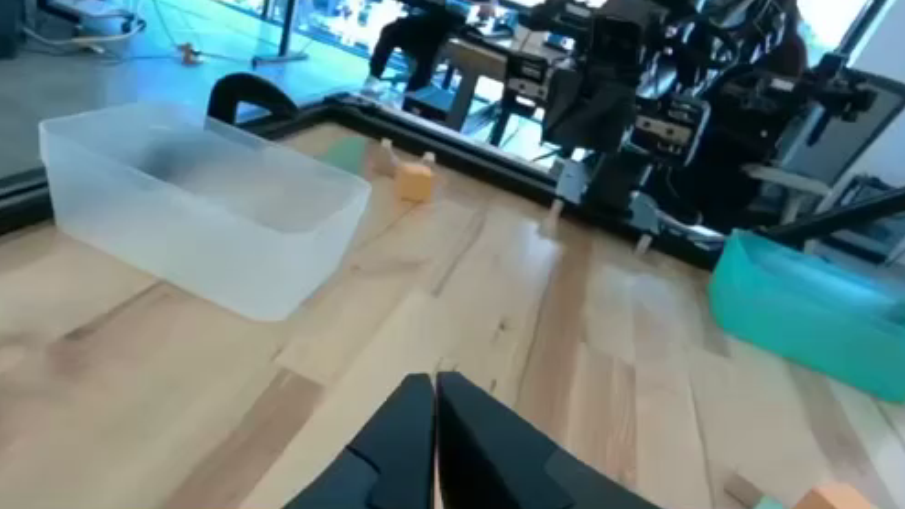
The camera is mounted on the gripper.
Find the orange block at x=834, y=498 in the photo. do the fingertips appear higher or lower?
Higher.
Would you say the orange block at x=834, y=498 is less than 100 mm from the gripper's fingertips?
No.
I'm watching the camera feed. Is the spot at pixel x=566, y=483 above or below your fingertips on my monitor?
Below.
